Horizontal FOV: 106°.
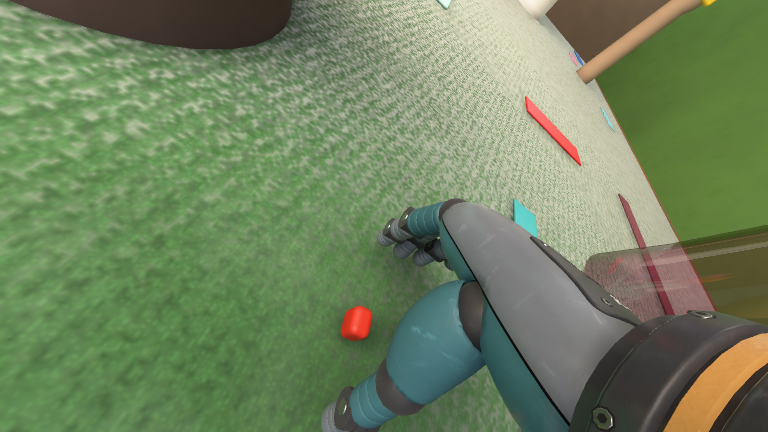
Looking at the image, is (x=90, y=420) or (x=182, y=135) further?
(x=182, y=135)

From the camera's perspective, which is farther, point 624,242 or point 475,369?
point 624,242

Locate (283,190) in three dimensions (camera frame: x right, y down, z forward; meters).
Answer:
(-0.076, -0.019, 0.222)

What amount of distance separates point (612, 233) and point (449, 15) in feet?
2.088

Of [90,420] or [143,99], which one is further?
[143,99]

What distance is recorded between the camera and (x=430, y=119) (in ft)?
1.339

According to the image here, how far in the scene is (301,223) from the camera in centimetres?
21.8

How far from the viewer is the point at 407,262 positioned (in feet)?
0.862

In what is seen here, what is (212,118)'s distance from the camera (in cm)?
21.4

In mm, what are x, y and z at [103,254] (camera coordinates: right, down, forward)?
(-140, 19, 146)

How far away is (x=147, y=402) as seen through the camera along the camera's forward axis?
0.132 metres

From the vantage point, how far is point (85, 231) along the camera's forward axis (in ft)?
0.479

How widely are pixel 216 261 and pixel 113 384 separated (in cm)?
6.8

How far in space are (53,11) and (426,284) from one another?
1.041 ft

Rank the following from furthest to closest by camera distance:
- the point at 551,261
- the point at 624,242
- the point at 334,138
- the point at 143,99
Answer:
the point at 624,242, the point at 334,138, the point at 143,99, the point at 551,261

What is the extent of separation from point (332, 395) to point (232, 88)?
23.9 centimetres

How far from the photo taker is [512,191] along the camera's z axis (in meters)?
0.459

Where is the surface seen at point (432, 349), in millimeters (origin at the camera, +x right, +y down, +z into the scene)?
(16, 43, 94)

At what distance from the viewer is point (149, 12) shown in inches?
7.82

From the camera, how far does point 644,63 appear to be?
243.6 cm

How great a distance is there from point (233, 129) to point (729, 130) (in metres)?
2.486

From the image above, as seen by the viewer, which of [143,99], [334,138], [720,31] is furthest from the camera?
[720,31]

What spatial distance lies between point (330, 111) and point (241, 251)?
0.563 feet
